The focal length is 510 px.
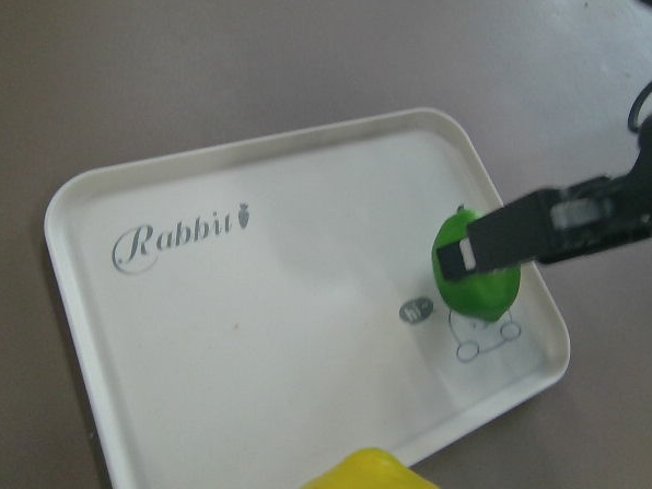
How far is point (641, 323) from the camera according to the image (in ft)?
1.354

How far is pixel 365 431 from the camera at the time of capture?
0.303 metres

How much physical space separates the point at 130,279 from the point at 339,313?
0.128m

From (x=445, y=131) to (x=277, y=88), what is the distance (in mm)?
140

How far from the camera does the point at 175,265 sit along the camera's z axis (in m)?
0.304

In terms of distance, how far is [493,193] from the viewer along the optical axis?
39.7cm

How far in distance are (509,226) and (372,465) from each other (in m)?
0.136

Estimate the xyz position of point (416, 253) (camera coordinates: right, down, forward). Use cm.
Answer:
(6.5, 0.6, 36.4)

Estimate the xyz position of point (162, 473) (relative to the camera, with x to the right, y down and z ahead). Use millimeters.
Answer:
(-84, 117, 261)

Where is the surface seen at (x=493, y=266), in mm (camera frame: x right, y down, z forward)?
(87, 11, 264)

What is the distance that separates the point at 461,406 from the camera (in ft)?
1.082

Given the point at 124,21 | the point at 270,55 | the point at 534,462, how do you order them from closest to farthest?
the point at 534,462 < the point at 124,21 < the point at 270,55

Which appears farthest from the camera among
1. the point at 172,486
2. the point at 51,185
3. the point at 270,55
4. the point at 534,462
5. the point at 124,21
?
the point at 270,55

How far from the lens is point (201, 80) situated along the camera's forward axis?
36.2cm

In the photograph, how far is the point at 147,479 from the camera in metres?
0.257

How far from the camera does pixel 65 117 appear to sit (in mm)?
318

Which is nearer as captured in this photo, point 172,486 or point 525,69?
point 172,486

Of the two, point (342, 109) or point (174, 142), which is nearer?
point (174, 142)

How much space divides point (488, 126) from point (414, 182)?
106mm

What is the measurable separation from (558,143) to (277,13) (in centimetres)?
27.3

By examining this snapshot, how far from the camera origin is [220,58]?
0.375 meters

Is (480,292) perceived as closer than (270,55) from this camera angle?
Yes

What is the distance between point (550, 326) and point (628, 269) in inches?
4.47
